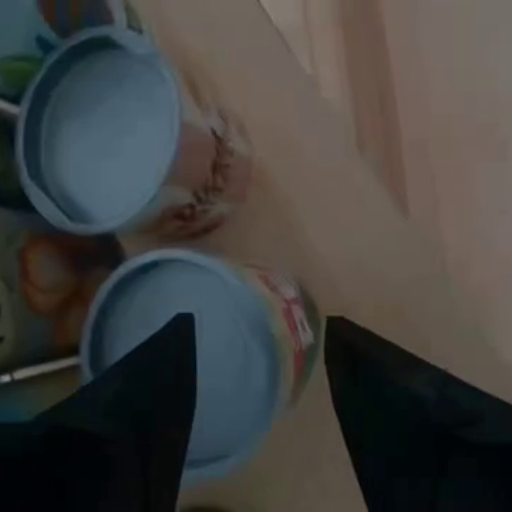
What's the distance between the gripper's fingertips and the tuna can at [259, 322]? (in centimeters) Answer in a sentence. -> From the end effector fingertips to the tuna can at [259, 322] it is 1.3 centimetres.
